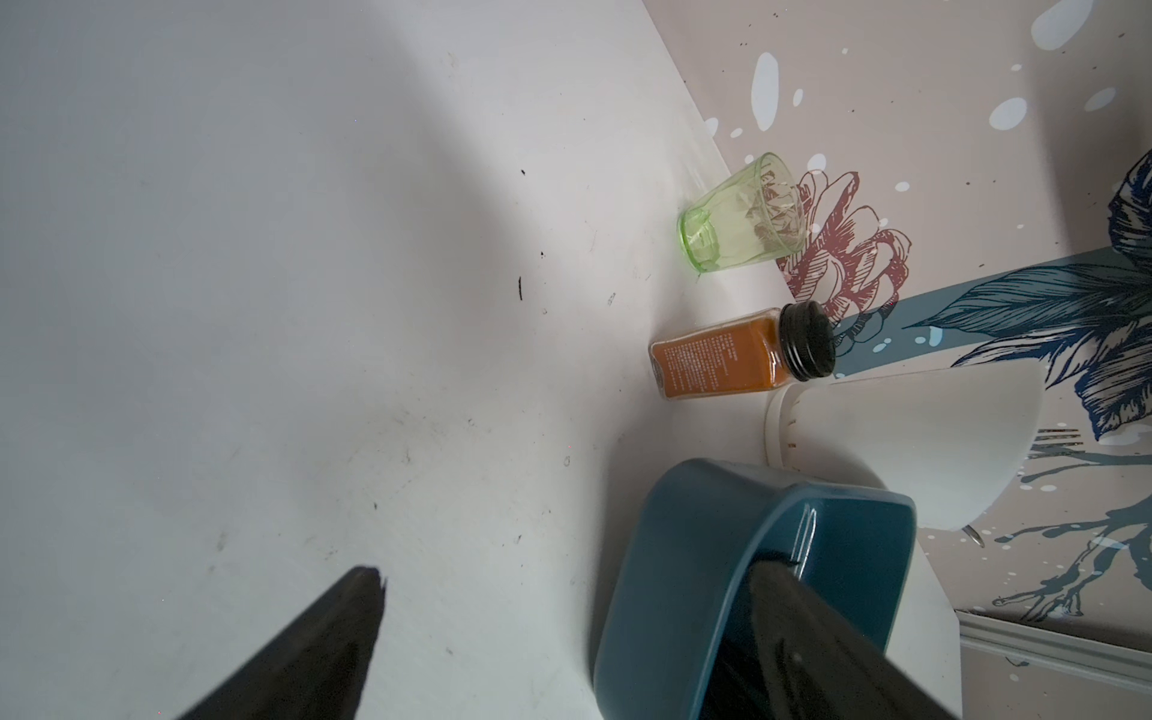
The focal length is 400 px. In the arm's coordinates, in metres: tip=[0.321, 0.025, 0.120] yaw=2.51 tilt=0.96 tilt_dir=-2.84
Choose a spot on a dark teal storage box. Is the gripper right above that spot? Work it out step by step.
Dark teal storage box: at (650, 658)
Going straight down, the gripper lands at: (408, 526)
Error right in the picture ≈ 0.091 m
Error up in the picture ≈ -0.053 m
Picture right, in the arm's axes = (cos(yaw), sin(yaw)) = (cos(2.51), sin(2.51)) = (-0.807, 0.590)
Picture up, in the arm's axes = (-sin(yaw), cos(yaw)) = (-0.590, -0.807)
Move = error right · picture right + error up · picture up = 0.091 · (-0.807, 0.590) + (-0.053) · (-0.590, -0.807) = (-0.042, 0.096) m
New position = tip + move = (0.321, 0.025) + (-0.042, 0.096) = (0.279, 0.121) m
Distance to move = √((-0.042)² + 0.096²) = 0.105 m
Lined up (within 0.02 m)? 0.105 ≥ 0.02, so no
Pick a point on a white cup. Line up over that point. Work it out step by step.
White cup: at (933, 433)
Going straight down, the gripper lands at: (408, 526)
Error right in the picture ≈ 0.317 m
Error up in the picture ≈ 0.044 m
Picture right, in the arm's axes = (cos(yaw), sin(yaw)) = (cos(2.51), sin(2.51)) = (-0.807, 0.590)
Picture up, in the arm's axes = (-sin(yaw), cos(yaw)) = (-0.590, -0.807)
Move = error right · picture right + error up · picture up = 0.317 · (-0.807, 0.590) + 0.044 · (-0.590, -0.807) = (-0.282, 0.152) m
New position = tip + move = (0.321, 0.025) + (-0.282, 0.152) = (0.039, 0.177) m
Distance to move = √((-0.282)² + 0.152²) = 0.320 m
Lined up to begin with (within 0.02 m)? 0.320 ≥ 0.02, so no
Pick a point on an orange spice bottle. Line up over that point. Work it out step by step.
Orange spice bottle: at (770, 348)
Going straight down, the gripper lands at: (408, 526)
Error right in the picture ≈ 0.168 m
Error up in the picture ≈ 0.086 m
Picture right, in the arm's axes = (cos(yaw), sin(yaw)) = (cos(2.51), sin(2.51)) = (-0.807, 0.590)
Picture up, in the arm's axes = (-sin(yaw), cos(yaw)) = (-0.590, -0.807)
Move = error right · picture right + error up · picture up = 0.168 · (-0.807, 0.590) + 0.086 · (-0.590, -0.807) = (-0.186, 0.030) m
New position = tip + move = (0.321, 0.025) + (-0.186, 0.030) = (0.135, 0.055) m
Distance to move = √((-0.186)² + 0.030²) = 0.188 m
Lined up to begin with (within 0.02 m)? 0.188 ≥ 0.02, so no
